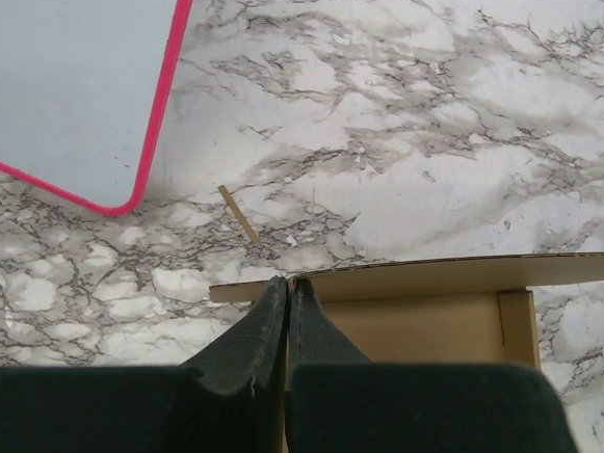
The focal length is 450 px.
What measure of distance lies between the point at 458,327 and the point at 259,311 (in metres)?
0.25

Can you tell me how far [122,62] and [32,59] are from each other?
0.167 ft

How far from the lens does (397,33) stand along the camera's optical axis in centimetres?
39.5

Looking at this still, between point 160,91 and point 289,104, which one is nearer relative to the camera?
point 160,91

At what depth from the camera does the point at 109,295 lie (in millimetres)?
302

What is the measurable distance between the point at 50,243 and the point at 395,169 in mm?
258

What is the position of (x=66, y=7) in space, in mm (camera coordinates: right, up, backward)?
(-115, 107, -221)

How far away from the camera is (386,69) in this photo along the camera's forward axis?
38.4 cm

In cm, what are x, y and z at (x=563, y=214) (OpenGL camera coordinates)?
(23.1, 1.1, -38.8)

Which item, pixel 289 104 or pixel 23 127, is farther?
pixel 289 104

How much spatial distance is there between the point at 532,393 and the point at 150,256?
30.6 cm

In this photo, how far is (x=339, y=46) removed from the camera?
1.246 ft

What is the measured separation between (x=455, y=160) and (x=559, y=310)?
15.2 cm

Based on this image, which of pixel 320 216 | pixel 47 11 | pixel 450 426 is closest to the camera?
pixel 450 426

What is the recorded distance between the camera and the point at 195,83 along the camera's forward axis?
34.7 cm

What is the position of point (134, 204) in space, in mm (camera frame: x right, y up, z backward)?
(-102, 14, -278)

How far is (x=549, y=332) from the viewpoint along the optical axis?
361mm

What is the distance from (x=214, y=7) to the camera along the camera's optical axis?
36.5cm

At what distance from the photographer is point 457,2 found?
417 mm

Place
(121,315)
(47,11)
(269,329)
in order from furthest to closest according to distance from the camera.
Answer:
(121,315) → (47,11) → (269,329)

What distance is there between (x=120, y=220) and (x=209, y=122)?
3.84 inches

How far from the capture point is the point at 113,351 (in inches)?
11.62

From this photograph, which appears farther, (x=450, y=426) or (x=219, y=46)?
(x=219, y=46)
